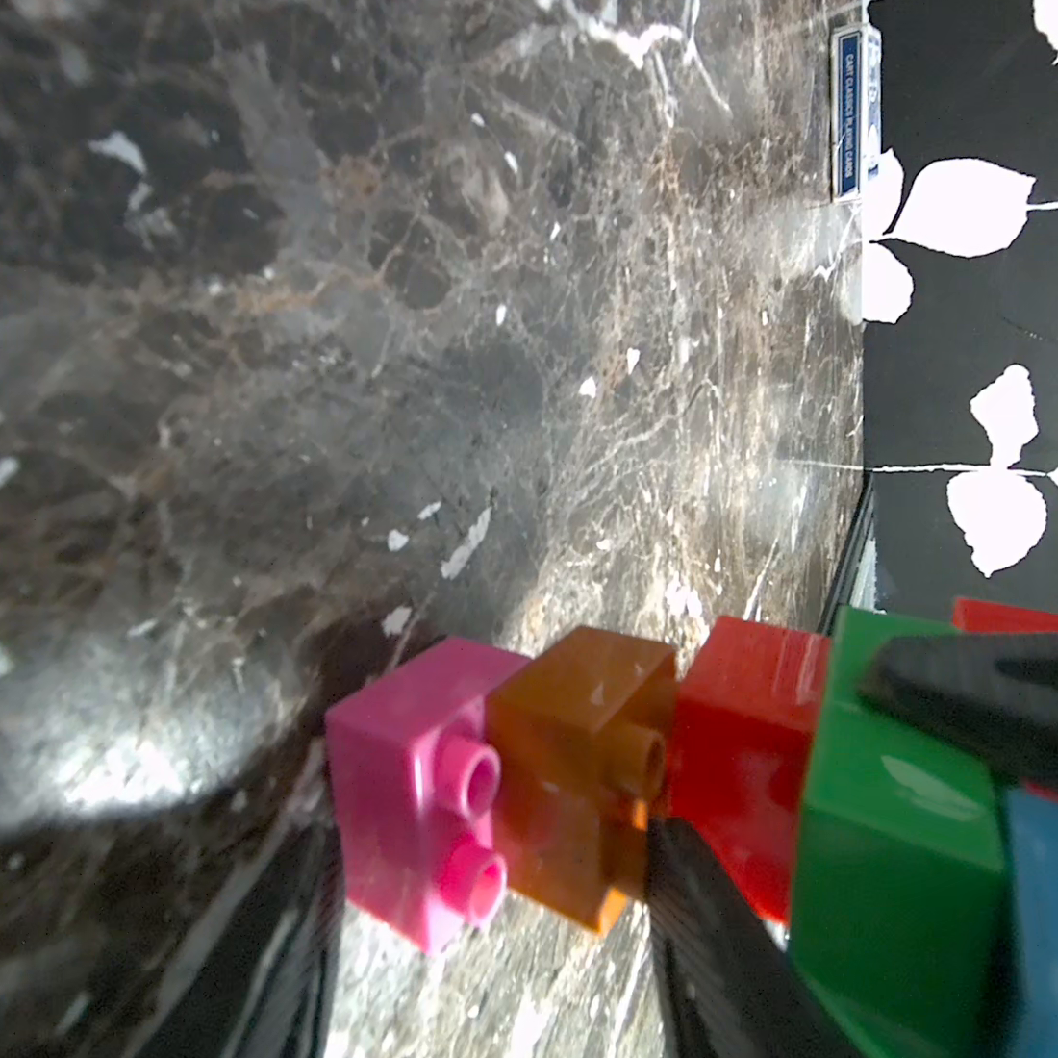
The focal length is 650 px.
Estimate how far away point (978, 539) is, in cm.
64.4
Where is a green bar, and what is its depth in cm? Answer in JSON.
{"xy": [902, 869], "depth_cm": 6.7}
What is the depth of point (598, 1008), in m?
0.189
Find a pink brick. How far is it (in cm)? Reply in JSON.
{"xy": [415, 769], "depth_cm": 9.1}
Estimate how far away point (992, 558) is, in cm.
64.5
